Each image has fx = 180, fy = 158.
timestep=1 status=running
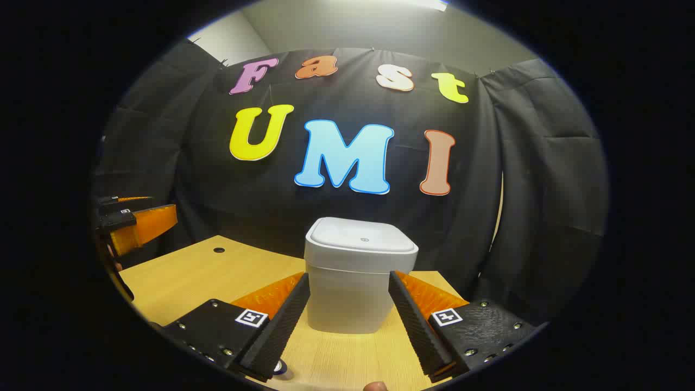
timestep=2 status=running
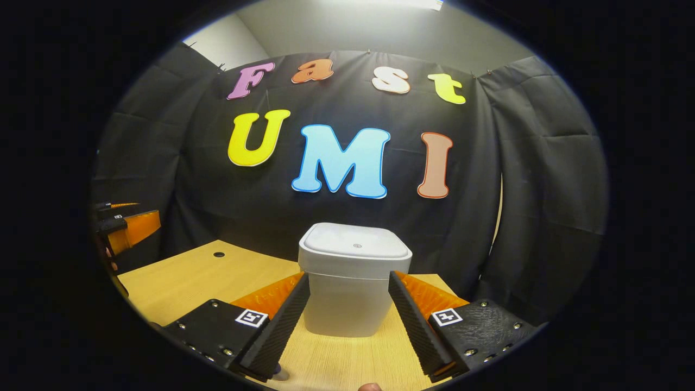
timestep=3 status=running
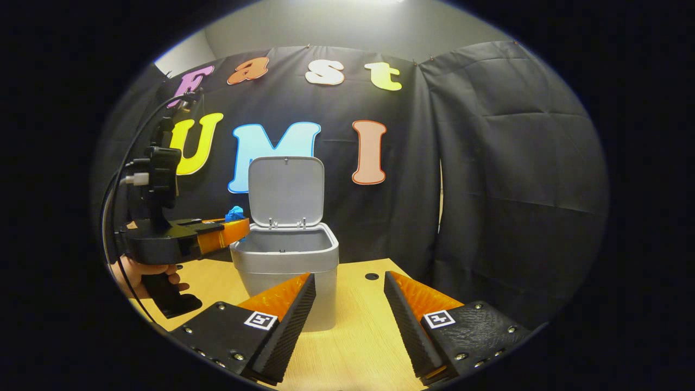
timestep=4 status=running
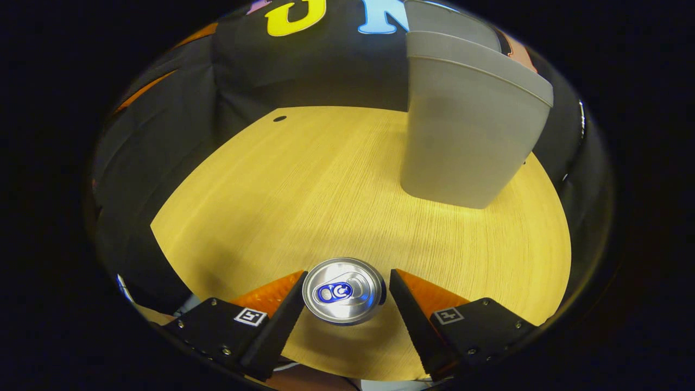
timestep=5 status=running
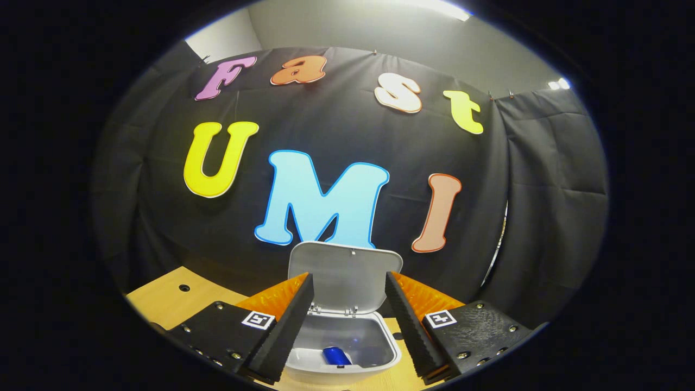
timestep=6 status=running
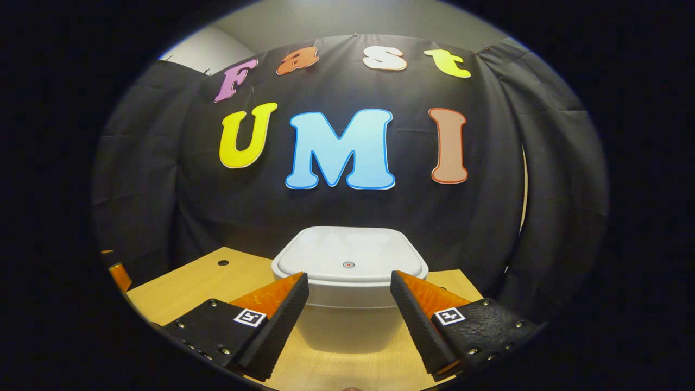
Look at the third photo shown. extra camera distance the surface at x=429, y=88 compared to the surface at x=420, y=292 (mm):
543
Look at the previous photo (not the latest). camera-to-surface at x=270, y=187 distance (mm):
448
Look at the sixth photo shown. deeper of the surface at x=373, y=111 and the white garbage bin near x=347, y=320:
surface at x=373, y=111
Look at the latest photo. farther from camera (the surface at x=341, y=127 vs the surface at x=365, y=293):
surface at x=341, y=127
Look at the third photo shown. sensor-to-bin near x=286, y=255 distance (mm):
248
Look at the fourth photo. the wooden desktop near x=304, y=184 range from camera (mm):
328
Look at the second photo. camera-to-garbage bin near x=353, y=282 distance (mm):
259
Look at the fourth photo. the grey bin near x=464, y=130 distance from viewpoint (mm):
142
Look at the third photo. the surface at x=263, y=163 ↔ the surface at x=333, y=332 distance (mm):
503
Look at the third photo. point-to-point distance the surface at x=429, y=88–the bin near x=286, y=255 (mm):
989
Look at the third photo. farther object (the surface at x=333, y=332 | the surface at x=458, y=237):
surface at x=458, y=237
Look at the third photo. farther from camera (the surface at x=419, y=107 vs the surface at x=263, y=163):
surface at x=419, y=107
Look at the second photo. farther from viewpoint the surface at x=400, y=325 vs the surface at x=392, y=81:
surface at x=392, y=81
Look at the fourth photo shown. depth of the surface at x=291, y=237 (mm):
252
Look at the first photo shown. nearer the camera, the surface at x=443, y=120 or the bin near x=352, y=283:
bin near x=352, y=283
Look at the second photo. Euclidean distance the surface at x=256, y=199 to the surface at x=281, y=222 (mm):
160
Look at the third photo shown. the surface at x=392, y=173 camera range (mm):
727
